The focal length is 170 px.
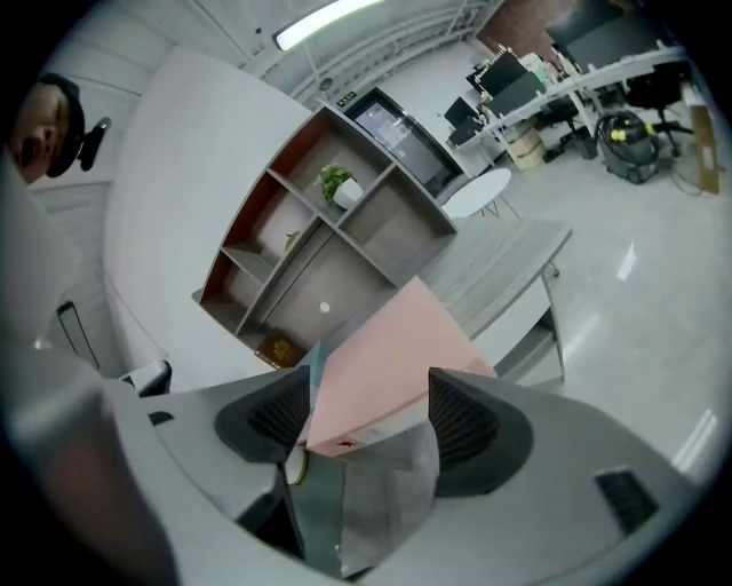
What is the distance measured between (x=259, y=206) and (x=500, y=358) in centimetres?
83.6

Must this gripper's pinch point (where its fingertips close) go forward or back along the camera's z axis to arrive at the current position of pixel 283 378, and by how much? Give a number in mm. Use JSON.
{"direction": "back", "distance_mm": 36}

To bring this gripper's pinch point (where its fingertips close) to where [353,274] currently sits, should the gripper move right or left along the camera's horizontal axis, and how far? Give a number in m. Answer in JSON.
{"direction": "left", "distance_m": 0.056}

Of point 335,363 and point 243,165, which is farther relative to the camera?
point 243,165

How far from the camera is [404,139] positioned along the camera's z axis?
262.9 cm

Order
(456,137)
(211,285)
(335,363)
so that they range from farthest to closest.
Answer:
1. (456,137)
2. (211,285)
3. (335,363)

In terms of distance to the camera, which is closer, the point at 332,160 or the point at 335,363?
the point at 335,363

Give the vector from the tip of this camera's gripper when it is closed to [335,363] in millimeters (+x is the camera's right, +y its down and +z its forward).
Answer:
(-75, 128, 281)

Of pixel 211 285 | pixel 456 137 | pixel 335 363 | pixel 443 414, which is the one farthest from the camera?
pixel 456 137

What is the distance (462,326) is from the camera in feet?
0.828

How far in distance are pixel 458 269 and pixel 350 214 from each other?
0.346 metres

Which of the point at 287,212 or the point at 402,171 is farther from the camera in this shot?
the point at 287,212

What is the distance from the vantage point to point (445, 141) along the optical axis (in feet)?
8.204

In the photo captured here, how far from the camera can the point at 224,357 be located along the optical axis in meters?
0.864

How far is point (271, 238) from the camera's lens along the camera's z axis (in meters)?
0.609

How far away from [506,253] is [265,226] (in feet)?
2.466

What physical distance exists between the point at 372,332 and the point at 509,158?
12.699 feet

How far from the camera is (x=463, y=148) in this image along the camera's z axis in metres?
2.279

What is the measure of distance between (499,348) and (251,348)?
0.855 metres

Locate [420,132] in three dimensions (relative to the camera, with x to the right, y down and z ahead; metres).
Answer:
(0.949, -2.941, 2.550)

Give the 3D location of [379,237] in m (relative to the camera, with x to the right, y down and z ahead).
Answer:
(0.033, -0.183, 0.619)

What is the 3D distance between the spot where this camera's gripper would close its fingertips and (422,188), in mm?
496

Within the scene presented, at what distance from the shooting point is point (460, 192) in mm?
926

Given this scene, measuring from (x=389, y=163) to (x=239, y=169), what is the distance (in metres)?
0.584

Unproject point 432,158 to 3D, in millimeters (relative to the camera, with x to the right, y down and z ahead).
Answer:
(1203, -2475, 2759)

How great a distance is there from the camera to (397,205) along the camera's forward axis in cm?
57.9

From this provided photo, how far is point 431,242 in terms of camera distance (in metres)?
0.599
